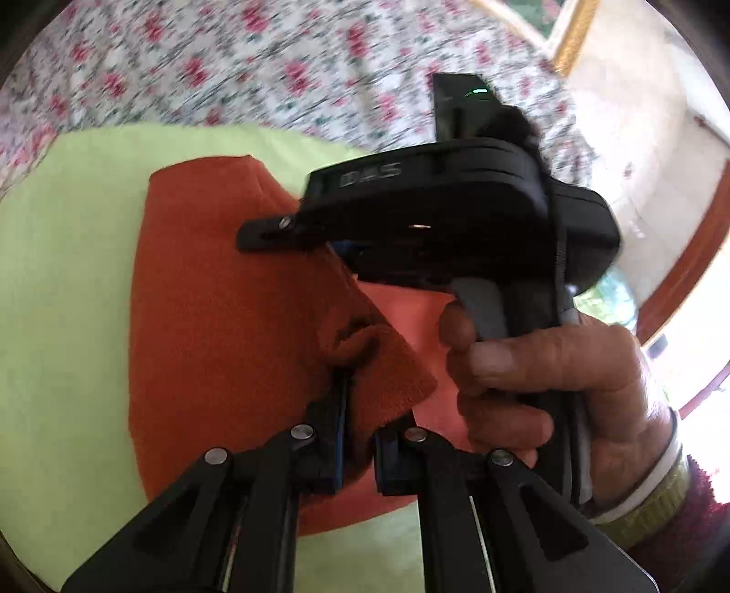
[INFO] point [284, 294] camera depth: 13 cm
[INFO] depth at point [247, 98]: 28 cm
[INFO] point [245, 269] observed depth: 14 cm
